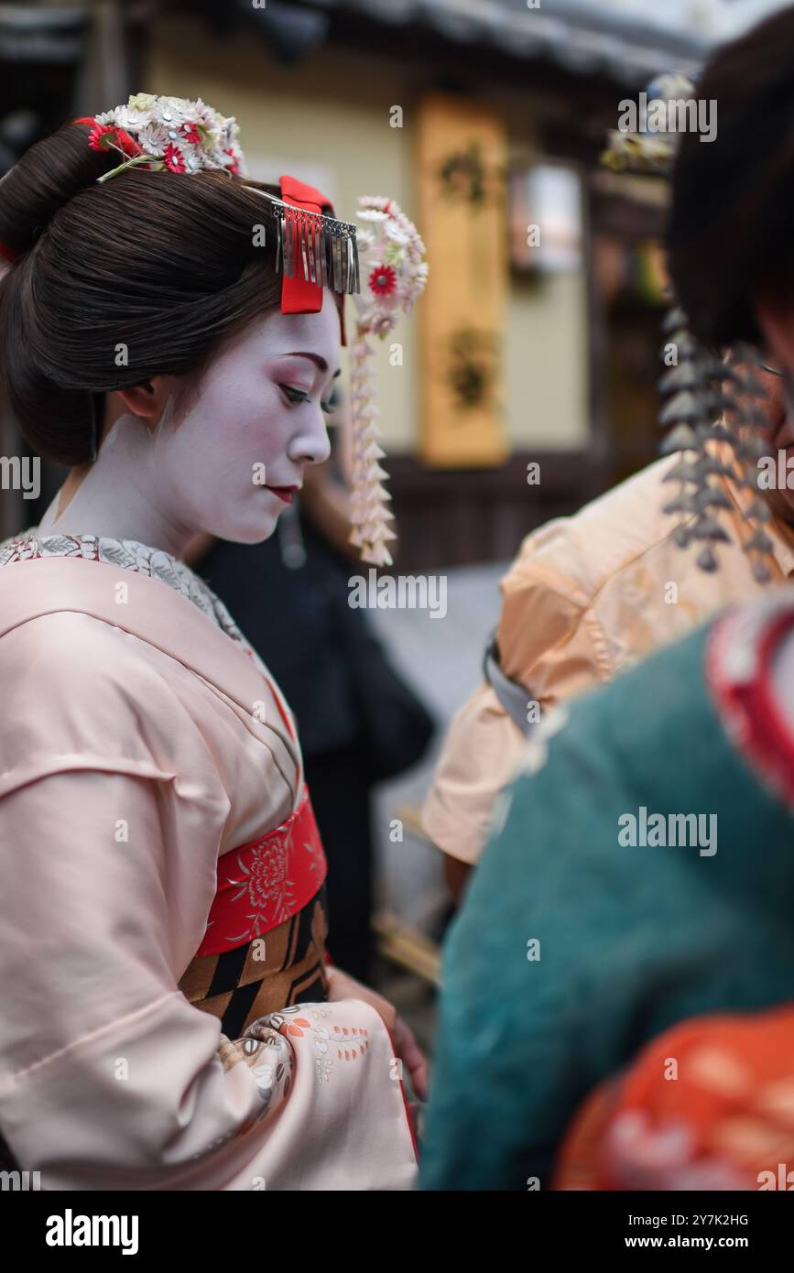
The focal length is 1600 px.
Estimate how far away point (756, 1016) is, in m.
0.622
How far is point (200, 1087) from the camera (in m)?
0.846
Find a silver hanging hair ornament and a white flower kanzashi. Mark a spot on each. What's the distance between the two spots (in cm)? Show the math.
Silver hanging hair ornament: pixel (701, 375), depth: about 82.7 cm
White flower kanzashi: pixel (378, 320), depth: about 106.6 cm
Gap in the image plane: about 18.6 cm
Depth gap = 106.6 - 82.7 = 23.9 cm
Straight-line distance = sqrt(gap in the image plane^2 + depth gap^2) = sqrt(18.6^2 + 23.9^2) = 30.3 cm
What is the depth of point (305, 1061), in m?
0.905
